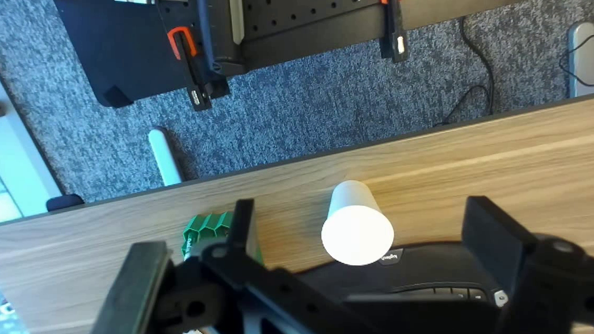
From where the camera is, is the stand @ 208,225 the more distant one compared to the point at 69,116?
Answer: No.
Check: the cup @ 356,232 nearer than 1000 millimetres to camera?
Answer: Yes.
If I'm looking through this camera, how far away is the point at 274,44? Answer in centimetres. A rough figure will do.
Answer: 49 centimetres.
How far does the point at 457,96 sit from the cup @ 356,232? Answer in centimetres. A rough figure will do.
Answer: 99 centimetres.
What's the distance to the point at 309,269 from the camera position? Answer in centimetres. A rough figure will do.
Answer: 64 centimetres.
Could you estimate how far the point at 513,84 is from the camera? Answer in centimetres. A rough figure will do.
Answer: 128 centimetres.
